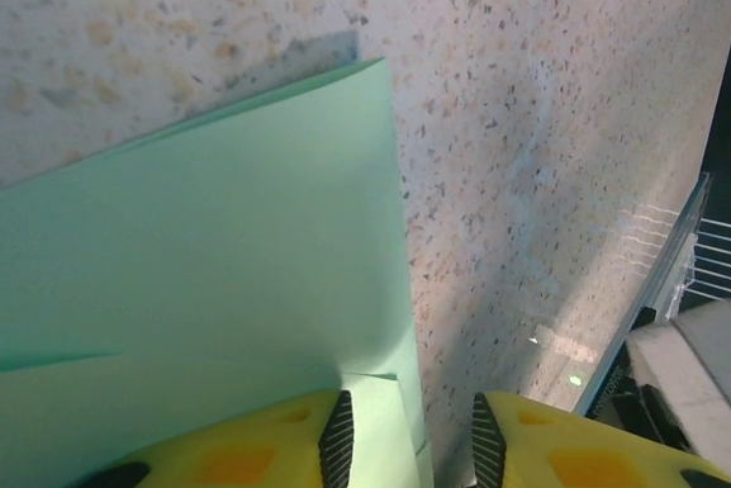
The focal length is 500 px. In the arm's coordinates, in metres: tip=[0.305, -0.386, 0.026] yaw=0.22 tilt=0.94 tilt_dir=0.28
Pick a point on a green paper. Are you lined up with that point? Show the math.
Green paper: at (203, 257)
Spot straight below the gripper: (359, 383)
Gap right in the image: about -0.027 m
Gap up in the image: about 0.040 m
Image right, in the arm's axes = (cos(yaw), sin(yaw)) = (cos(0.22), sin(0.22)) = (0.976, 0.218)
Image up, in the arm's axes = (-sin(yaw), cos(yaw)) = (-0.218, 0.976)
Move = gap right * image right + gap up * image up = -0.027 * (0.976, 0.218) + 0.040 * (-0.218, 0.976) = (-0.035, 0.033) m
Target = tip + move = (0.305, -0.386) + (-0.035, 0.033) = (0.270, -0.353) m
Length of the move = sqrt((-0.035)^2 + 0.033^2) = 0.048 m
Lined up (within 0.02 m)? 0.048 >= 0.02, so no
